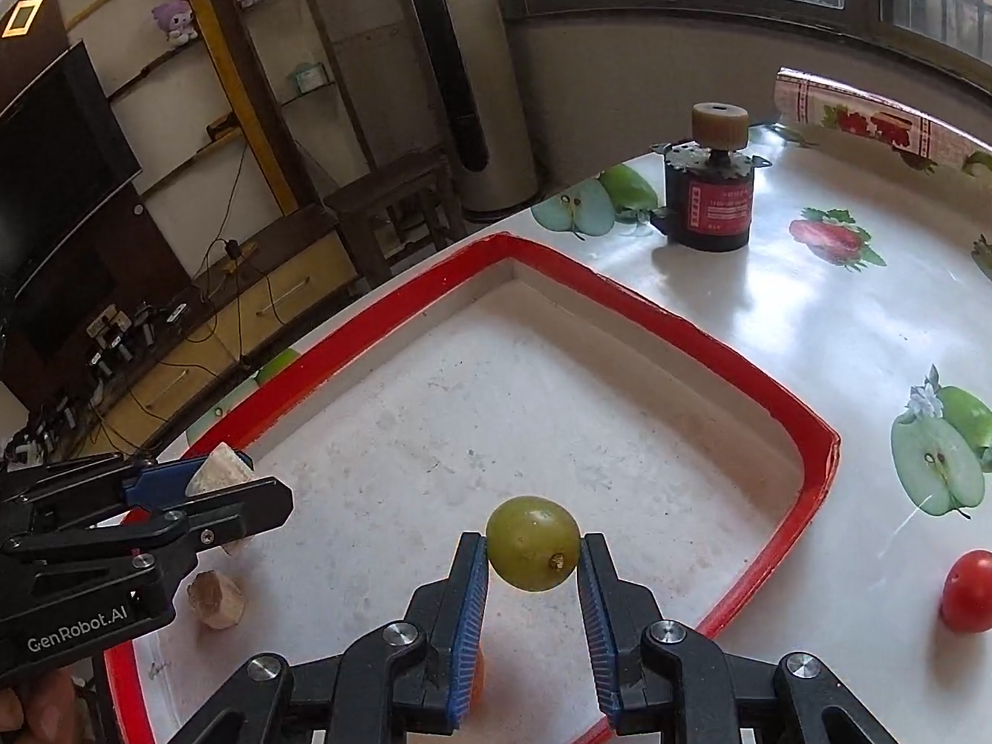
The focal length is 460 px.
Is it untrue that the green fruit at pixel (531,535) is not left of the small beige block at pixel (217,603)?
no

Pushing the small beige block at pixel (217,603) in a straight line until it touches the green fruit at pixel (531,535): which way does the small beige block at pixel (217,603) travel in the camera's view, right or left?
right

